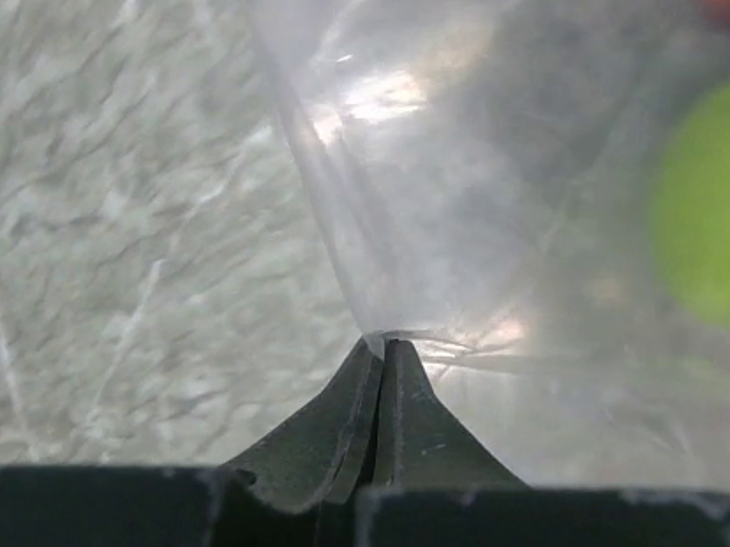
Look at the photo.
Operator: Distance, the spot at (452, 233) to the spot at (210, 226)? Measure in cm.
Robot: 9.9
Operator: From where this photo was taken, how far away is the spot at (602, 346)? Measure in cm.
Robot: 26.9
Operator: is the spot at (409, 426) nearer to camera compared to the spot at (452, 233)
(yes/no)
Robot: Yes
